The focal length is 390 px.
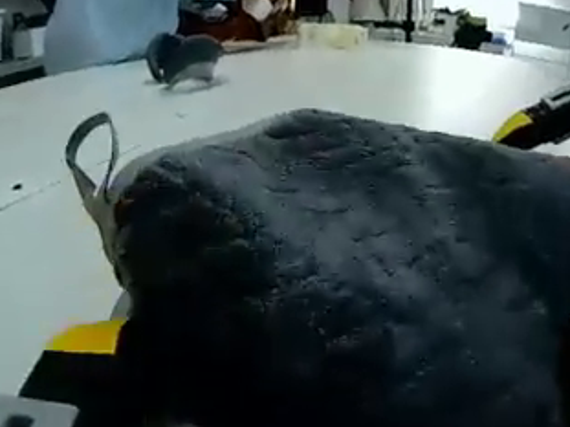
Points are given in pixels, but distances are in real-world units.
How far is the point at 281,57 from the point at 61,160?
2.460ft

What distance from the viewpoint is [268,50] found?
1096 millimetres

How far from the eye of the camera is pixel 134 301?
10.2 cm

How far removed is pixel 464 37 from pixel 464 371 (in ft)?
11.799

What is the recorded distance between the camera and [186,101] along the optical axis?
520 millimetres

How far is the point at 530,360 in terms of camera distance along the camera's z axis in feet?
0.261

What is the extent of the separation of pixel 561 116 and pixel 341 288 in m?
0.273

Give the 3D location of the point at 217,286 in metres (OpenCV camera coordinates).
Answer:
(-0.017, 0.018, 0.092)

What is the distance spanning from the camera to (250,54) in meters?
1.004

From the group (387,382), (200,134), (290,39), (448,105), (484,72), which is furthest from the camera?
(290,39)

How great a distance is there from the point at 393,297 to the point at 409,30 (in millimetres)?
2227

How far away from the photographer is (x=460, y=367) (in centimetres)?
7.9

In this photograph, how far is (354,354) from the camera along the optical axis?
81mm

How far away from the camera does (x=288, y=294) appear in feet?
0.293

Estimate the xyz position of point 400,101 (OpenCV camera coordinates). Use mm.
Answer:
(168, -163, 531)

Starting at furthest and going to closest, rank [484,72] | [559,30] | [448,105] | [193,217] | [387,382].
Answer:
[559,30]
[484,72]
[448,105]
[193,217]
[387,382]

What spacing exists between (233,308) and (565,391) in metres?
0.084

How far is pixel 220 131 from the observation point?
1.318 ft

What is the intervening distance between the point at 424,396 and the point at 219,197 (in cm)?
7.1

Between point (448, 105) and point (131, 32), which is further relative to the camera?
point (131, 32)

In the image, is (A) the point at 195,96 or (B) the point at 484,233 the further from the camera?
(A) the point at 195,96

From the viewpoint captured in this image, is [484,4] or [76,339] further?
[484,4]

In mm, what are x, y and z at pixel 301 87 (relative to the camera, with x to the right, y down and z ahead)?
(24, -207, 615)
